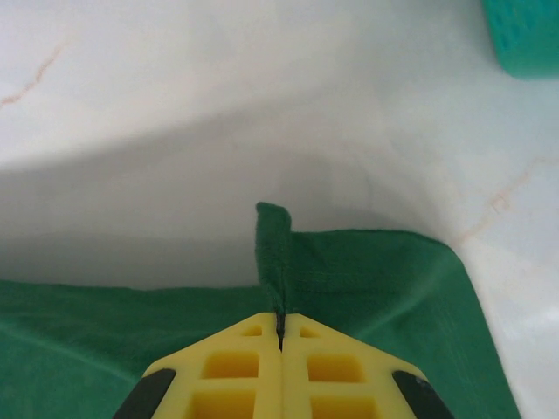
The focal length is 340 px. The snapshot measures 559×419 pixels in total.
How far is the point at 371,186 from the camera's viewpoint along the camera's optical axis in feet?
0.617

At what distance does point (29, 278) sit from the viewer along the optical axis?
208 mm

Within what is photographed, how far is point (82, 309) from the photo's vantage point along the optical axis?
0.202 meters

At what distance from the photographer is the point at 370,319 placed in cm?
18.3

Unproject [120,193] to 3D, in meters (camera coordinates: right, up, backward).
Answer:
(-0.092, 0.009, -0.199)

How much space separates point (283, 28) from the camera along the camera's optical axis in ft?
0.605

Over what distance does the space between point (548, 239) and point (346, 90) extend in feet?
0.445

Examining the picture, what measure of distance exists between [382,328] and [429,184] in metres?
0.084

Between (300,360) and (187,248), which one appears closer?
(300,360)

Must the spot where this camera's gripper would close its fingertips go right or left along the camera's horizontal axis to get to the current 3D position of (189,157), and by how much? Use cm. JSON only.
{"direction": "left", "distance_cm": 5.2}

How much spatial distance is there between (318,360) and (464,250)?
150mm

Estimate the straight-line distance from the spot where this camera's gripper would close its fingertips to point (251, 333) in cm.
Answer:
1.7

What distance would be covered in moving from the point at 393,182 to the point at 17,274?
9.05 inches

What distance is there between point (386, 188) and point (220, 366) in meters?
0.144

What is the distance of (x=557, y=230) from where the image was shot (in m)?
0.183

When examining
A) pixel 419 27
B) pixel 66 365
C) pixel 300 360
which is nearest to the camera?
pixel 300 360

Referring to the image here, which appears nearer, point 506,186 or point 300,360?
point 300,360

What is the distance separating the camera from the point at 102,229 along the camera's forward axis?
202 mm

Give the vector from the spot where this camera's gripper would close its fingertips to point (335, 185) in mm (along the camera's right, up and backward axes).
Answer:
(31, 47, -96)

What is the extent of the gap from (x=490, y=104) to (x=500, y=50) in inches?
1.04

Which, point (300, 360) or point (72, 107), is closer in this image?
point (300, 360)

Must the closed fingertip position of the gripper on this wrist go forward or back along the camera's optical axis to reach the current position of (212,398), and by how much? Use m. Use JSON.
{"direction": "back", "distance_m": 0.036}

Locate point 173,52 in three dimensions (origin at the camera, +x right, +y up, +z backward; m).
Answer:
(-0.058, 0.087, -0.190)

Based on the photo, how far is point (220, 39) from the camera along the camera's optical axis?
0.187m

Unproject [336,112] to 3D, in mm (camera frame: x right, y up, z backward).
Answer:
(32, 53, -186)

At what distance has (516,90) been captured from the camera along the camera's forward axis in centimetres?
17.8

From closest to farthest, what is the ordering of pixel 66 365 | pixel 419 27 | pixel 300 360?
pixel 300 360
pixel 419 27
pixel 66 365
